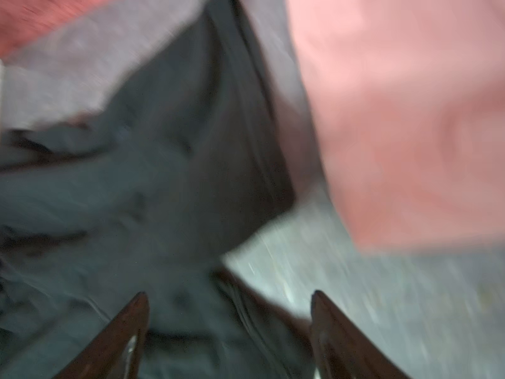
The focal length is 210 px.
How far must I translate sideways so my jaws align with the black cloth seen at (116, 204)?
Left 110 millimetres
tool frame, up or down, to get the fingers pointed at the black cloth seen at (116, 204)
Down
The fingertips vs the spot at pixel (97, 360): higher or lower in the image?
Higher
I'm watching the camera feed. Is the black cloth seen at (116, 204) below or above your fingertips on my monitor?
Above
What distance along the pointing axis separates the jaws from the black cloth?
128 millimetres
